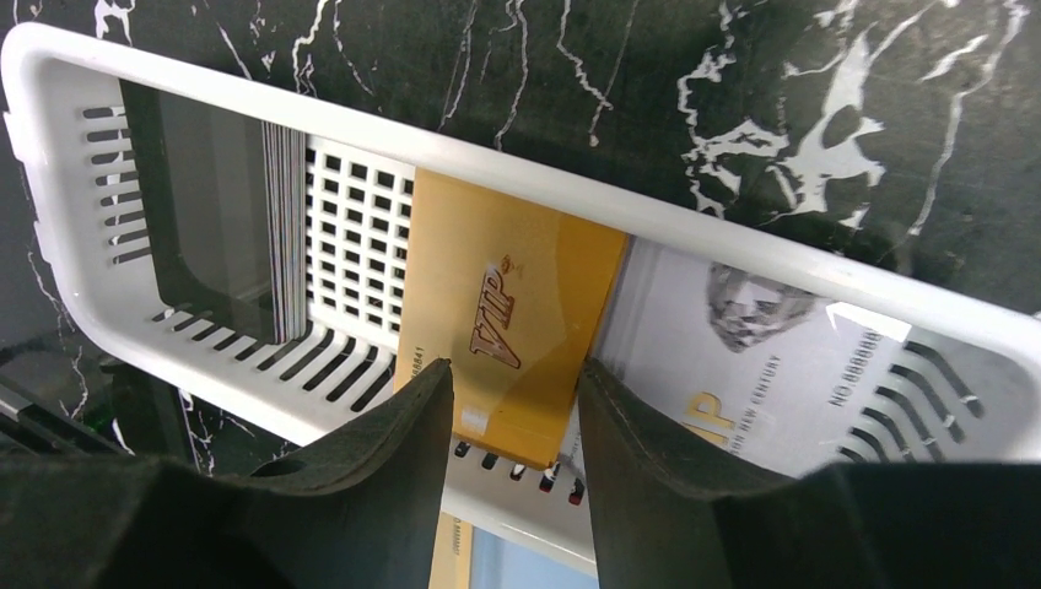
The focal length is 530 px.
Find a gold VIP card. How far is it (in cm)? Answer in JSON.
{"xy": [511, 260], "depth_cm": 13.7}
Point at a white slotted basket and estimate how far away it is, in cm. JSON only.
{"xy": [297, 387], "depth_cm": 18.1}
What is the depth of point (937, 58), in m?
0.11
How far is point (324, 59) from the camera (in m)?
0.16
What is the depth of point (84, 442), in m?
0.31
